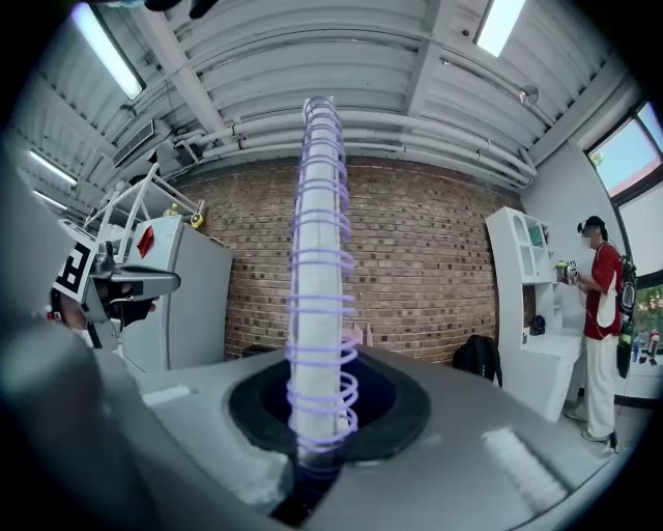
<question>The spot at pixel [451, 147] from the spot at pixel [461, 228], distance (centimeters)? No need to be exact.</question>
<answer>79 cm</answer>
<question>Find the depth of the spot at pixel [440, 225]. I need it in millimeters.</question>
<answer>Roughly 1191 mm from the viewpoint.</answer>
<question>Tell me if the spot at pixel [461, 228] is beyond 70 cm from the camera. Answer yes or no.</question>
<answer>yes</answer>
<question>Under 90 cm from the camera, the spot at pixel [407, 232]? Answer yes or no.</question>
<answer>no</answer>
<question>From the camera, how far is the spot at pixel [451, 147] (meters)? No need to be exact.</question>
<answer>Approximately 1.06 m.</answer>
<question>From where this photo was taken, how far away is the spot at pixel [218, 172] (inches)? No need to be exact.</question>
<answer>I'd say 56 in.</answer>
